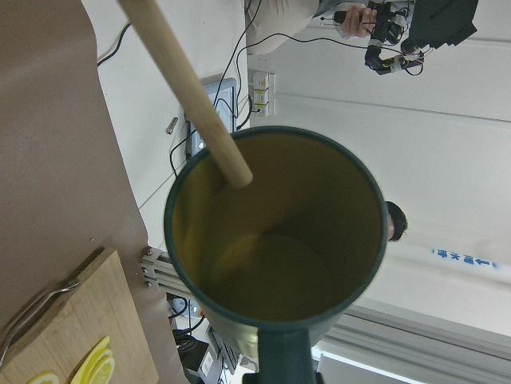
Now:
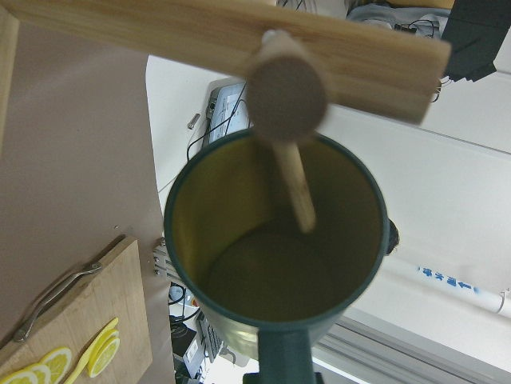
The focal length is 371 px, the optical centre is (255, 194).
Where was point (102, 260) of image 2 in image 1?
[80, 275]
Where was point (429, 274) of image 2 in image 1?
[445, 255]
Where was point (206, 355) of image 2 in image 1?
[225, 367]
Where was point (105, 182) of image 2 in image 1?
[70, 192]
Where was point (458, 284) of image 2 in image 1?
[476, 261]
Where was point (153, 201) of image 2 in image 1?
[131, 209]
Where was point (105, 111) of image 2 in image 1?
[56, 115]
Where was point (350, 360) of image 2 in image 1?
[360, 349]
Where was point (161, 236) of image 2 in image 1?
[146, 245]
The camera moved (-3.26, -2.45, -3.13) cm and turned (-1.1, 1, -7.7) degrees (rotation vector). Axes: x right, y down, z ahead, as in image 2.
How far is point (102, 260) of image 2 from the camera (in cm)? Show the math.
Match in image 1: (80, 275)
Lens distortion: small
With the camera's turn undone = (80, 275) rotated by (1.1, -1, 7.7) degrees = (64, 244)
Parallax in x = 64 − 102 = -38 px
Pixels from centre = 64 − 255 = -191 px
Depth = (focal length × move right − pixels from centre × move ahead) ÷ parallax = (371 × (-3.26) − (-191) × (-3.13)) ÷ (-38) = (-1209.46 − 597.83) ÷ (-38) = -1807.29 ÷ (-38) = 47.6 cm
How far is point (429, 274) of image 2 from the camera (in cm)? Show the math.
Match in image 1: (445, 255)
Lens distortion: small
With the camera's turn undone = (445, 255) rotated by (1.1, -1, 7.7) degrees = (427, 271)
Parallax in y = 271 − 274 = -3 px, too small to triangulate
Depth by eye ≈ 242.9 cm
